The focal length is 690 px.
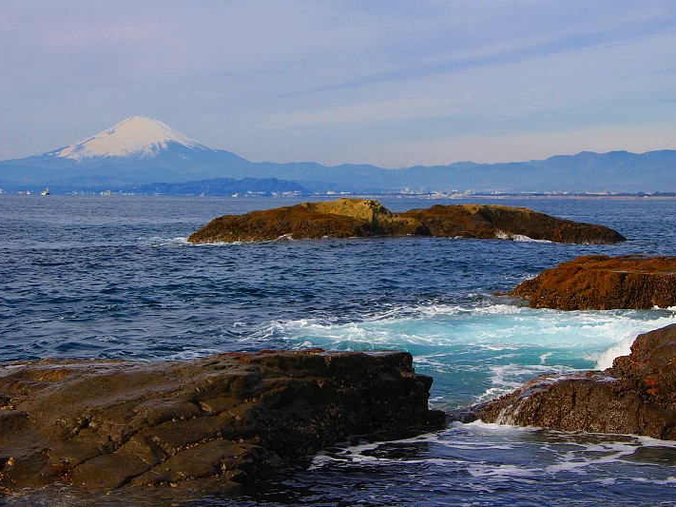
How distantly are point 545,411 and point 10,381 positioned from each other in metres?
8.52

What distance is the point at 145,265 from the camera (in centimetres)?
3766

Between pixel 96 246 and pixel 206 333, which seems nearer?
pixel 206 333

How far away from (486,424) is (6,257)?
37.1m

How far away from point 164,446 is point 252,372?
190 cm

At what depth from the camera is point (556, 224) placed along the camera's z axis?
5588 cm

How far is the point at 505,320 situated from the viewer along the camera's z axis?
20981 millimetres

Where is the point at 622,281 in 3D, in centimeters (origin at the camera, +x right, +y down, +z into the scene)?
(938, 91, 2242)

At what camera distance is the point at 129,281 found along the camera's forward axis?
31428 mm

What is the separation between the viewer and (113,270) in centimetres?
3568

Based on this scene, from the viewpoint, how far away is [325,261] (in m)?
38.8

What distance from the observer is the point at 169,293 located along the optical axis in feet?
90.7

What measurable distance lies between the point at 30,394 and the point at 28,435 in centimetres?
128

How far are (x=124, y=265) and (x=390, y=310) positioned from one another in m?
19.8

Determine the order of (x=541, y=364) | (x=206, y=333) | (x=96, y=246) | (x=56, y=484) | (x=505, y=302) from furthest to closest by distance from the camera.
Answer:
1. (x=96, y=246)
2. (x=505, y=302)
3. (x=206, y=333)
4. (x=541, y=364)
5. (x=56, y=484)

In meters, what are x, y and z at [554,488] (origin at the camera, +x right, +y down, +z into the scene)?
(2.70, 2.93, 8.49)

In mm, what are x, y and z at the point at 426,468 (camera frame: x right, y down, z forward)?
(1203, 2922, 9303)

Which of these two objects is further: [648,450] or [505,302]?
[505,302]

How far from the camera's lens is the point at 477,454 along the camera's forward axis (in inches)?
390

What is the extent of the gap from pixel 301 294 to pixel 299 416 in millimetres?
17375

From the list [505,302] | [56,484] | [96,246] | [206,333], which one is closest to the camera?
[56,484]

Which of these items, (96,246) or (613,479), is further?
(96,246)

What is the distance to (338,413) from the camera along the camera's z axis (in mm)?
10565
